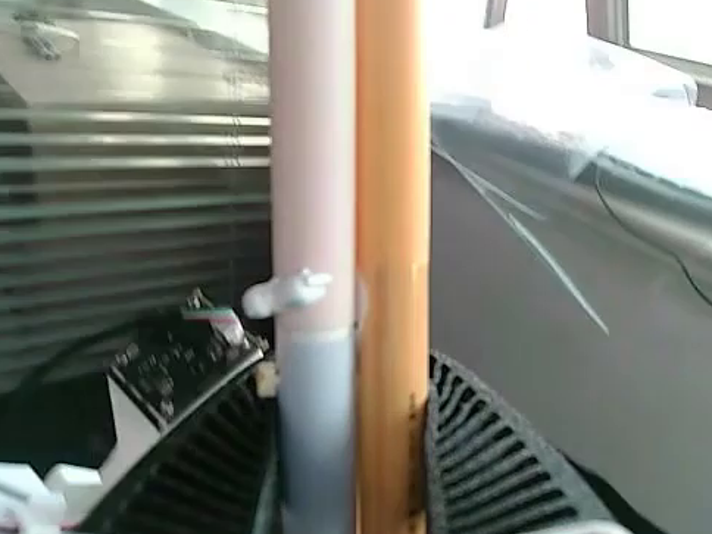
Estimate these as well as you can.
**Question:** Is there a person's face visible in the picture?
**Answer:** No, there isn't.

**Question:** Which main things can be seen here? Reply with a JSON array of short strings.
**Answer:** ["orange rod-like object", "pale pink and grey-blue rod-like object", "black ribbed gripper fingers", "horizontal blinds", "black circuit board", "thin dark cable", "window frame"]

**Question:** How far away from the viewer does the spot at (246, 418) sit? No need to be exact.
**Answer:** 11 centimeters

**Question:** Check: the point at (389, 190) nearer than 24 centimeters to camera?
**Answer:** Yes

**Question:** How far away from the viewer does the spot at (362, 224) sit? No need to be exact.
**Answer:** 10 centimeters

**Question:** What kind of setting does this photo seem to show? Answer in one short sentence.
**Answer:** It seems to be an indoor room with windows and horizontal blinds.

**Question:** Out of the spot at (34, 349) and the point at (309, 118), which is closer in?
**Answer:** The point at (309, 118)

